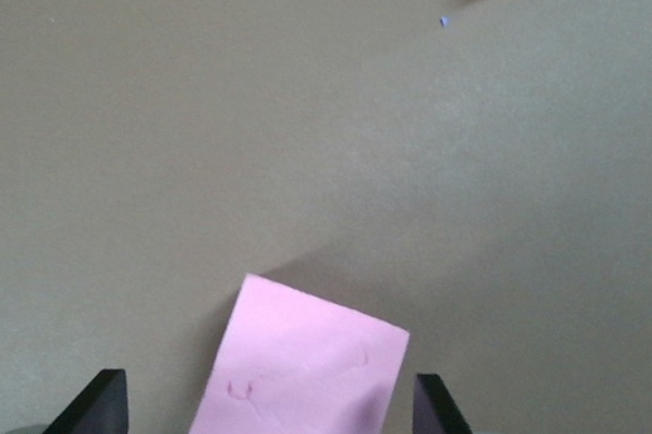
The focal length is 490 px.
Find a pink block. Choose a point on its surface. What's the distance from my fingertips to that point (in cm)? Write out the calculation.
Where the fingertips would meet: at (270, 398), depth ≈ 16.4 cm
Pink block: at (293, 406), depth ≈ 15.9 cm
Ahead = object depth - fingertip depth = 15.9 - 16.4 = -0.5 cm
Right of the fingertips ≈ 0.8 cm
Down from the fingertips ≈ 0.1 cm
Distance = √(ahead² + right² + down²) = √((-0.5)² + 0.8² + 0.1²) = 0.9 cm
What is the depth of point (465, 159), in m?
0.242
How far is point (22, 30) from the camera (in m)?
0.233
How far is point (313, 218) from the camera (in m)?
0.231
